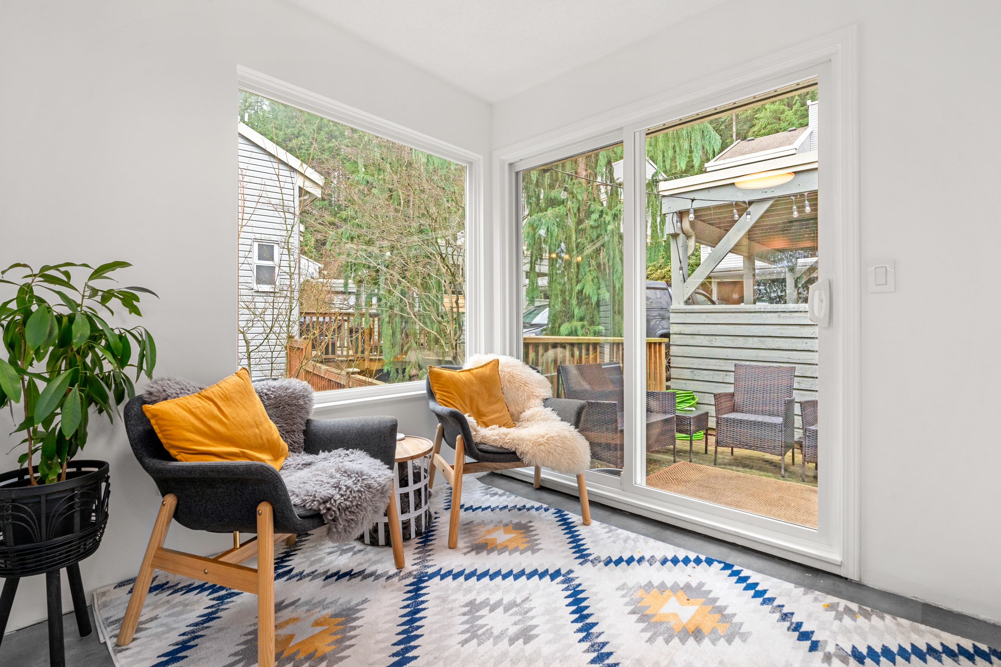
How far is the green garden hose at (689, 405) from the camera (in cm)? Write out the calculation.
Endpoints: (687, 389), (691, 440)
True span ≈ 26.0 cm
Apparent span = √((691 - 687)² + (440 - 389)²) = 51 px
Focal length ≈ 510 px
Depth = focal length · true span / apparent span = 510 · 26.0 / 51 = 260.0 cm
